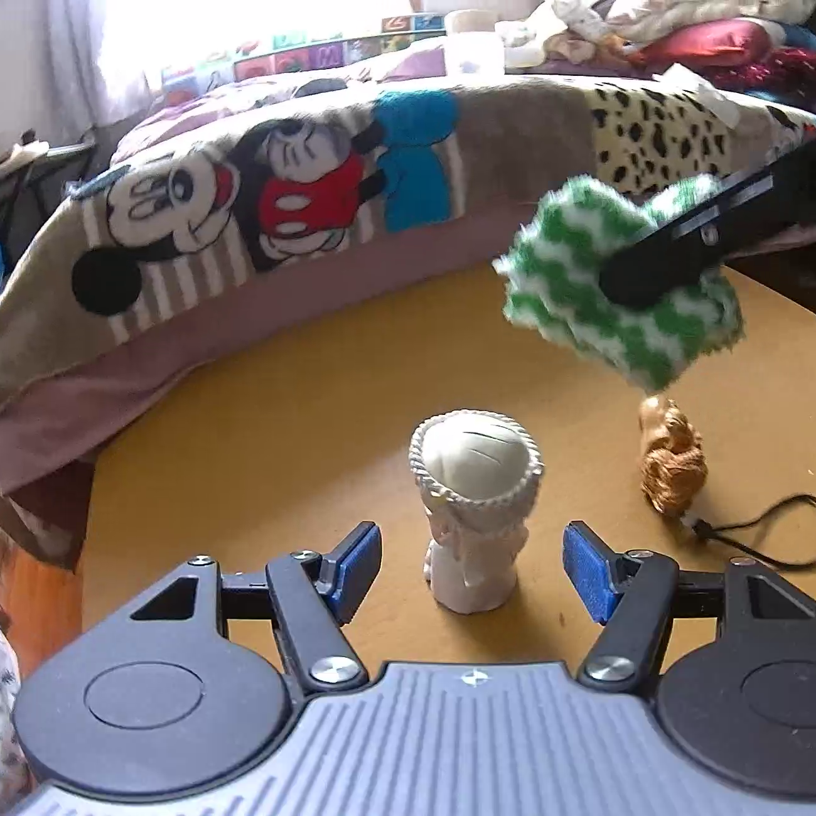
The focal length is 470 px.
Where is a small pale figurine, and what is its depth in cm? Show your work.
Location: (476, 466)
Edges: (428, 516), (534, 502)
Apparent span = sqrt((534 - 428)^2 + (516 - 502)^2) = 107 px
Physical span ≈ 3.4 cm
Depth = focal length * physical span / apparent span = 470 * 3.4 / 107 = 14.9 cm
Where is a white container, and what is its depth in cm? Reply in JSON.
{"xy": [472, 52], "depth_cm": 47.2}
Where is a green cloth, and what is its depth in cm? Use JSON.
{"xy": [552, 265], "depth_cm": 14.0}
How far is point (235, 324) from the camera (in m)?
0.370
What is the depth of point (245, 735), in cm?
4.2
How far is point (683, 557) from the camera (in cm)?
20.4
